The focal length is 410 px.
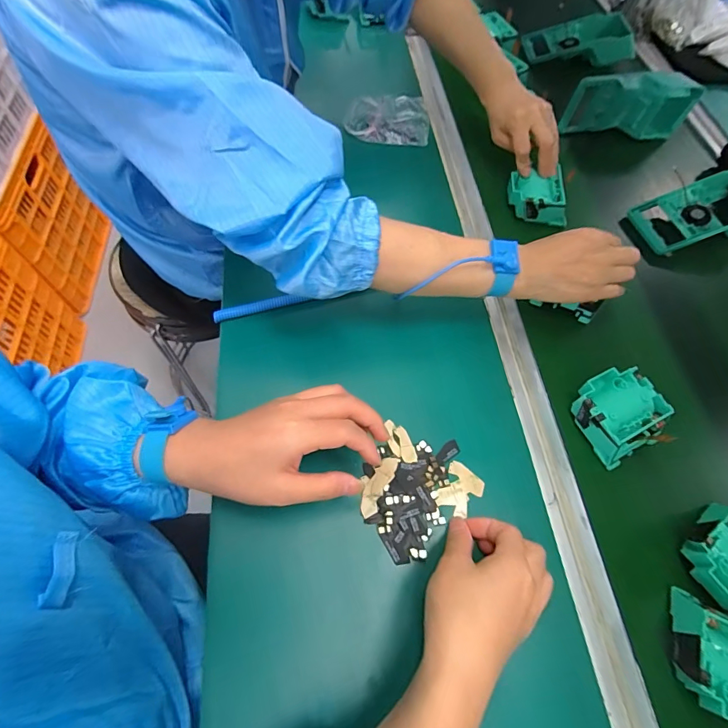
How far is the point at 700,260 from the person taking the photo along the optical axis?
0.552m

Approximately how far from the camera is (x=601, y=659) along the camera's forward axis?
0.329 meters

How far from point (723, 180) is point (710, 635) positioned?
579 millimetres

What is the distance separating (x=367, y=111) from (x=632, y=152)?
1.428 ft

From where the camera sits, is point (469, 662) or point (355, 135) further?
point (355, 135)

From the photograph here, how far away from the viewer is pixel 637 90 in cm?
60.7

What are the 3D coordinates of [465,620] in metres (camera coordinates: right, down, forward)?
(0.065, 0.165, 0.263)

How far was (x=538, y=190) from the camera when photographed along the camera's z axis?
536 millimetres

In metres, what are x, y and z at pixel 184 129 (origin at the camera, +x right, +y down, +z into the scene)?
(-0.135, -0.176, 0.307)

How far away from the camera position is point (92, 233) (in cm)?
134.8

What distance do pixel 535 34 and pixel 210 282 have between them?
764 millimetres

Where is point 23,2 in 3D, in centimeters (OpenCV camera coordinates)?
(-25.1, -26.6, 30.1)

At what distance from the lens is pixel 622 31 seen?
2.423 ft

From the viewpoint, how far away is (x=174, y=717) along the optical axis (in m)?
0.285

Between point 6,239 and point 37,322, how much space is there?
0.657 feet

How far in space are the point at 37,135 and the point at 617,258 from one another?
55.66 inches

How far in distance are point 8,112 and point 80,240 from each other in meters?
0.371

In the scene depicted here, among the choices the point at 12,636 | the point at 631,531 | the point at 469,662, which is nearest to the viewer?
the point at 12,636

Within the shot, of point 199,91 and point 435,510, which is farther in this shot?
point 435,510

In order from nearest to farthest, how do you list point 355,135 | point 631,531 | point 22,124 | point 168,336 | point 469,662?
point 469,662, point 631,531, point 355,135, point 168,336, point 22,124

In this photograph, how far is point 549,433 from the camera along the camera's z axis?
1.351 feet

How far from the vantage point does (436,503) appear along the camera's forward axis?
36.9 centimetres

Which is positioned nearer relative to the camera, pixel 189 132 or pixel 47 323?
pixel 189 132
